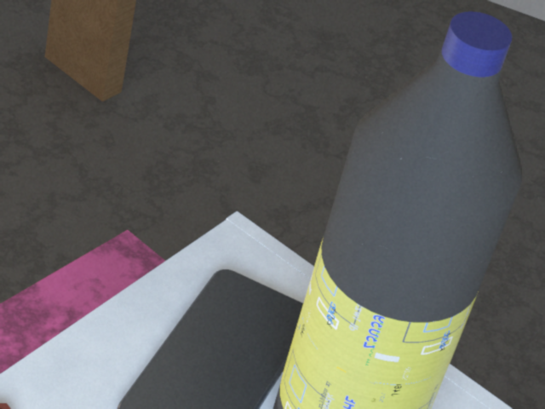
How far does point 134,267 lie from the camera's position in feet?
5.741

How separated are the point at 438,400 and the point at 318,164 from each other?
82.62 inches

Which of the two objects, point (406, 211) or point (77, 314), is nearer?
point (406, 211)

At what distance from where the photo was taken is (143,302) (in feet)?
3.280

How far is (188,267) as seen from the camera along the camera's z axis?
1.031 m

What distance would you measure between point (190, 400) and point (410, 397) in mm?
149

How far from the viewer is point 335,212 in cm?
81.1

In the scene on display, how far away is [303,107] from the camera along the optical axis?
3.196 m

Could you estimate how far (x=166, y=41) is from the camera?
3272mm

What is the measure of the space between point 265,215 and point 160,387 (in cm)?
200.0

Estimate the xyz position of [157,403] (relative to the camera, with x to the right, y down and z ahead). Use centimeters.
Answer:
(-6.9, 11.8, 93.0)

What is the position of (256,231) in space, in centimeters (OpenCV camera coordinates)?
(-1.1, 1.8, 106.7)

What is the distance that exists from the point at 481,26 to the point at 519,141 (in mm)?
2544

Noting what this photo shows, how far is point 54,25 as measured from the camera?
10.120 feet

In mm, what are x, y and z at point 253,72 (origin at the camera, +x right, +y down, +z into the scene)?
(-40, -273, 3249)

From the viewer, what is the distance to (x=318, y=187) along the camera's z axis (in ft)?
9.924

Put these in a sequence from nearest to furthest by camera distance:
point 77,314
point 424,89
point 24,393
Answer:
point 424,89 < point 24,393 < point 77,314

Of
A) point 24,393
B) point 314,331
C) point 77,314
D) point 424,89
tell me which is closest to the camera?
point 424,89

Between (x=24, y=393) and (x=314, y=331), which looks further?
(x=24, y=393)

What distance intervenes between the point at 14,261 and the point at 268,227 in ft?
1.589

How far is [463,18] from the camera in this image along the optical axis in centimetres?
74.5

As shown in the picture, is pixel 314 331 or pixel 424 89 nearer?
pixel 424 89

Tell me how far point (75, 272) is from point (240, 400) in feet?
2.656
